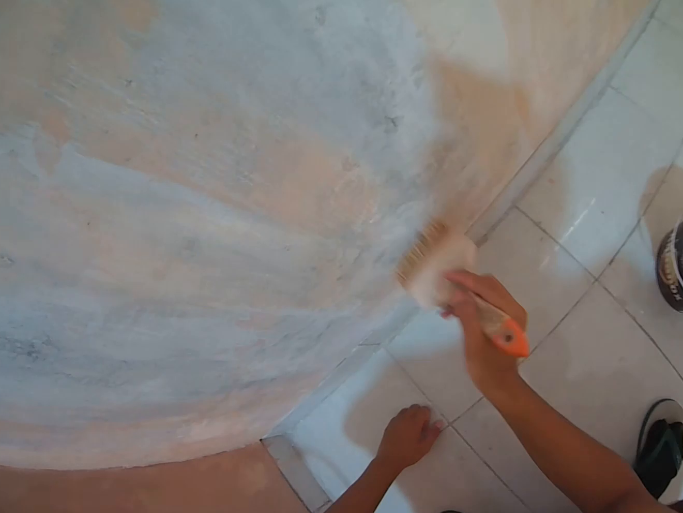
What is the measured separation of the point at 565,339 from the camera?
1.499 feet

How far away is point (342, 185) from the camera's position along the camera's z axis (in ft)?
0.915

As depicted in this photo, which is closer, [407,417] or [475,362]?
[475,362]

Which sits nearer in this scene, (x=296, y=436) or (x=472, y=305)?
(x=472, y=305)

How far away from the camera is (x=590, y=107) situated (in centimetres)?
46.4

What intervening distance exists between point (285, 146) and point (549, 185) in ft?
1.773

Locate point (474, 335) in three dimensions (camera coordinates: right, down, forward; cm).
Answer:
(13.5, 8.2, 29.9)

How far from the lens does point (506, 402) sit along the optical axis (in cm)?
28.9

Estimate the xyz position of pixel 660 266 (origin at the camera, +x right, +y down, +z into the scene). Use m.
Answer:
(0.559, 0.018, 0.348)

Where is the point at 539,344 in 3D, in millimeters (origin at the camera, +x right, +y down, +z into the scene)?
(357, 163, 484)

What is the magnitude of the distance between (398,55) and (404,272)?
0.901 ft

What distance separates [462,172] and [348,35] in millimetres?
258

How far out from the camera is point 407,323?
0.641 m

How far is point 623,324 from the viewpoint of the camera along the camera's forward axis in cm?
39.2

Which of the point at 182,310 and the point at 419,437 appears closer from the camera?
the point at 182,310

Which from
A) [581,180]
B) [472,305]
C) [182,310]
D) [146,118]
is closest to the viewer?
[146,118]

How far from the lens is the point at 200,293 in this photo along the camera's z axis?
0.266m

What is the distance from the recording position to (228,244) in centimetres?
25.0

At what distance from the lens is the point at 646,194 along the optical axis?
389 millimetres

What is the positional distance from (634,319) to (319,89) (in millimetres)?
613

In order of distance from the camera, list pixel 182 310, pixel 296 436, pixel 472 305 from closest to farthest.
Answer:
pixel 182 310 < pixel 472 305 < pixel 296 436

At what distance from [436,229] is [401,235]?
4.5 cm

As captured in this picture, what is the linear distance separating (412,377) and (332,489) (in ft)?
1.255
